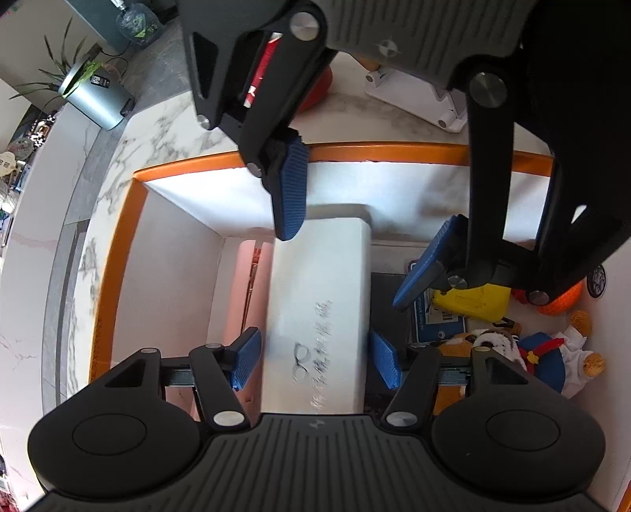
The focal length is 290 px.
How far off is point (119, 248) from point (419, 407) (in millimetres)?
169

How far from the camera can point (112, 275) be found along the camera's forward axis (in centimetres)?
14.1

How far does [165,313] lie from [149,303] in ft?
0.056

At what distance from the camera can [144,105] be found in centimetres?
114.2

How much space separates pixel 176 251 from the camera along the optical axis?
0.633ft

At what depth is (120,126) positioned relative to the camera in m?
1.159

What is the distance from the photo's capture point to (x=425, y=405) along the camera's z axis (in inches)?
2.50

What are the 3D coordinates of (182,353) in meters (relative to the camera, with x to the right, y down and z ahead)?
(-0.100, 0.068, 0.197)

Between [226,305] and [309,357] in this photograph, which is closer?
[309,357]

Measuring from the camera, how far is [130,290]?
6.05 inches

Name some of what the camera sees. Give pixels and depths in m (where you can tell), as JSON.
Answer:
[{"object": "orange-rimmed box", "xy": [118, 244], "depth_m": 0.145}, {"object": "white glasses case", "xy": [322, 282]}]

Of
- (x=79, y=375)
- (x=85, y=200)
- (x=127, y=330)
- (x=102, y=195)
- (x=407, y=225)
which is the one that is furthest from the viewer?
(x=85, y=200)

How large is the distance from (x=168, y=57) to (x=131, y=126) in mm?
1497

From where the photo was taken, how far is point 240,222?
216 millimetres

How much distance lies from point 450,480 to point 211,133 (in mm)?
319

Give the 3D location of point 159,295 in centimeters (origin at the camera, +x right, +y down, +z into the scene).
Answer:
(-10.5, 2.2, 17.8)

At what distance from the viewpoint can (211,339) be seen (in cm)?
20.1

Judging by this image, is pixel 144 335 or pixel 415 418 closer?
pixel 415 418
